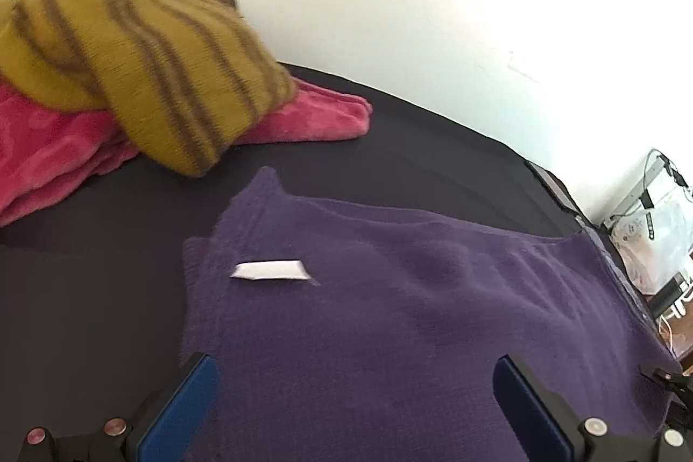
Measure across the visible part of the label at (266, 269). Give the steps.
Actual span ≈ 3.9 cm
Edge pixels: (234, 267), (308, 273)
Span in pixels = √((308 - 234)² + (273 - 267)²) = 74 px
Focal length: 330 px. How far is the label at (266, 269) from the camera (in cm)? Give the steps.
Depth = focal length · actual span / span in pixels = 330 · 3.9 / 74 = 17.4 cm
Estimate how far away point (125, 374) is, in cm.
12.3
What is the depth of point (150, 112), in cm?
16.2
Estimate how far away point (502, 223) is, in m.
0.389
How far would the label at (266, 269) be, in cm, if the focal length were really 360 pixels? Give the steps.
Depth = focal length · actual span / span in pixels = 360 · 3.9 / 74 = 19.0 cm
